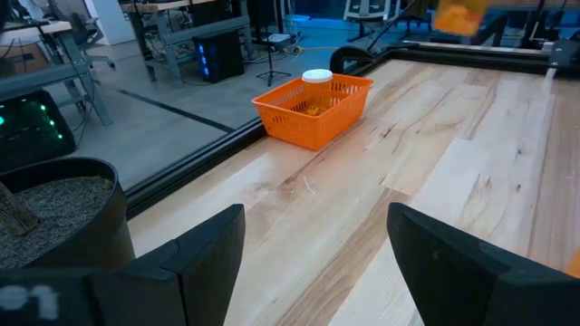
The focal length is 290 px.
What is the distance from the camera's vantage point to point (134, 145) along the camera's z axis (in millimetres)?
2178

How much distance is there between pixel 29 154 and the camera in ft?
6.64

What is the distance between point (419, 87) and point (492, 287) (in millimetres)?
554

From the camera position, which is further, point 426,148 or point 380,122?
point 380,122

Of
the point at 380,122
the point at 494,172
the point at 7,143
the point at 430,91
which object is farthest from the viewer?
the point at 7,143

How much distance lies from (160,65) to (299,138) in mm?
3442

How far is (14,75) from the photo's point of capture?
1930 millimetres

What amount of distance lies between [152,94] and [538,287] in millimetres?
3439

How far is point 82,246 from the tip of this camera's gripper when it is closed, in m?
0.14

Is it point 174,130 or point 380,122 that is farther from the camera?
point 174,130

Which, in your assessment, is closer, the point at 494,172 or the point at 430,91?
the point at 494,172

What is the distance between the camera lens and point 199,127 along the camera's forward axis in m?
2.34

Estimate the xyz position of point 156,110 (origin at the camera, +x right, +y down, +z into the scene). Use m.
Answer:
(-1.254, -0.516, 2.695)

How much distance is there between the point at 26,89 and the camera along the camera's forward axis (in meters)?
1.93

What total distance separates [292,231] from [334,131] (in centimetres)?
18.1

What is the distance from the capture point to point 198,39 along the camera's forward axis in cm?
299.5

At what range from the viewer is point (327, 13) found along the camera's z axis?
4732 millimetres

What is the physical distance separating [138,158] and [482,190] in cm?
212.3

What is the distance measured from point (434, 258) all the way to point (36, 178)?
266 mm

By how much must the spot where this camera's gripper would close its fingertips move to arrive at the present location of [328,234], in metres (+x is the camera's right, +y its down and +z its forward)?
(0.023, 0.043, 0.159)

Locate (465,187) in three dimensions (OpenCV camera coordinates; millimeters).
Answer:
(182, 22, 306)

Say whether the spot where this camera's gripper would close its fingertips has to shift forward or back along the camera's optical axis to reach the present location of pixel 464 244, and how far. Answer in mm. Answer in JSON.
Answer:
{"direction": "back", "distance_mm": 39}

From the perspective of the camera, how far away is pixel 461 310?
0.217ft

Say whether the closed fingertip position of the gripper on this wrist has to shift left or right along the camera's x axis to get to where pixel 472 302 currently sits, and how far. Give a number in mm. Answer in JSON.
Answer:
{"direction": "right", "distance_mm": 29}

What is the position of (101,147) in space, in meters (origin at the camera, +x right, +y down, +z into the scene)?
(-1.437, -0.149, 2.198)

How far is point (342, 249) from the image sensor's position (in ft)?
0.83

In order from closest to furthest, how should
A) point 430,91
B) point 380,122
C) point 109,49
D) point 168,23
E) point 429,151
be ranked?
point 429,151
point 380,122
point 430,91
point 168,23
point 109,49
